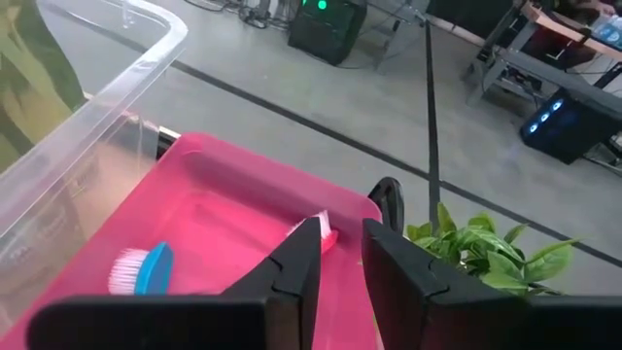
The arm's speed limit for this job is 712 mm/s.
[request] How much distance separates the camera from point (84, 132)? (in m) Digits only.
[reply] 0.150
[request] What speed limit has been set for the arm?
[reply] 712 mm/s
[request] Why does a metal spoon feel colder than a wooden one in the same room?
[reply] Metal conducts heat away from your hand faster than wood does.
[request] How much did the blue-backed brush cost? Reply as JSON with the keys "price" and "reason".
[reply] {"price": null, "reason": "The photo can't show what the brush cost."}
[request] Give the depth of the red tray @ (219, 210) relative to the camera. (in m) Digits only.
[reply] 0.312
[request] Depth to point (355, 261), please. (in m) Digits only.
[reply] 0.308
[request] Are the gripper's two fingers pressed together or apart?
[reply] The two fingers are apart, with a gap between them.
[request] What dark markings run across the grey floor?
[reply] Straight black lines
